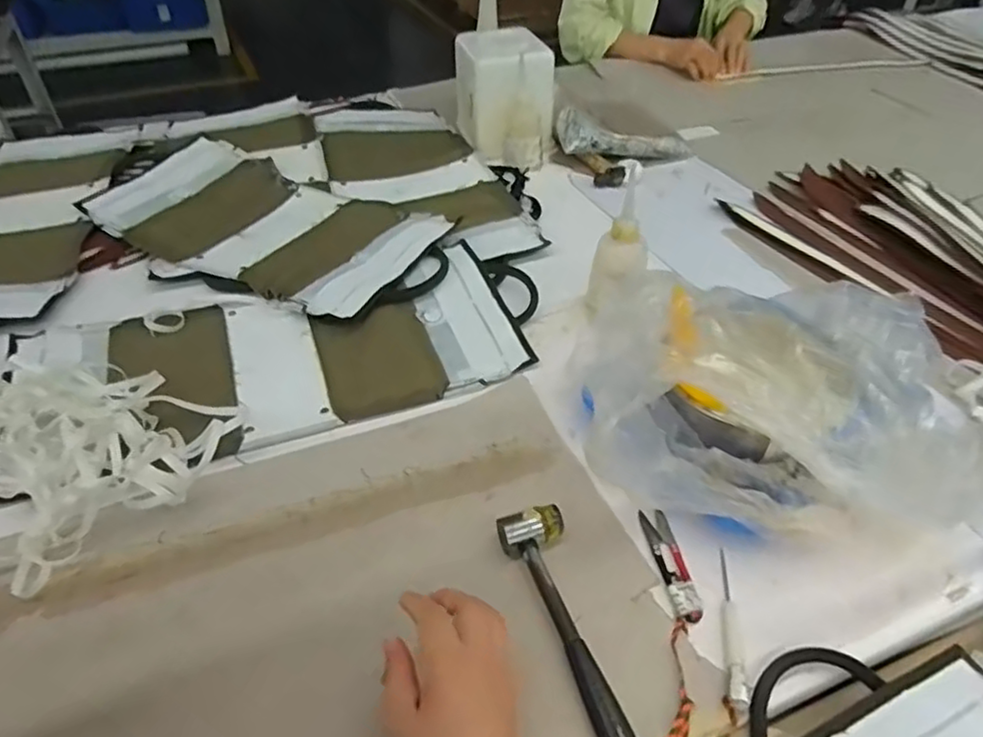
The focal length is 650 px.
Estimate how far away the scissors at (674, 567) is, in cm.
52.1
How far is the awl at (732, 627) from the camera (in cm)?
48.4
